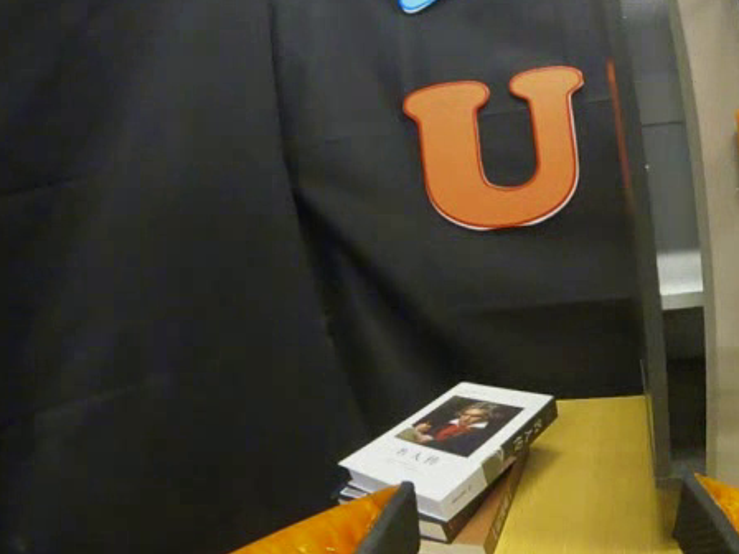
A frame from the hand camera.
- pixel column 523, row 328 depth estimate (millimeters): 876
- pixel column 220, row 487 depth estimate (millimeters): 838
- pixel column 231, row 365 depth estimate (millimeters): 876
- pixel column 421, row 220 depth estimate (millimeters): 915
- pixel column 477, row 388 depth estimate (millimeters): 738
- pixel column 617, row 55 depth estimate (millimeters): 323
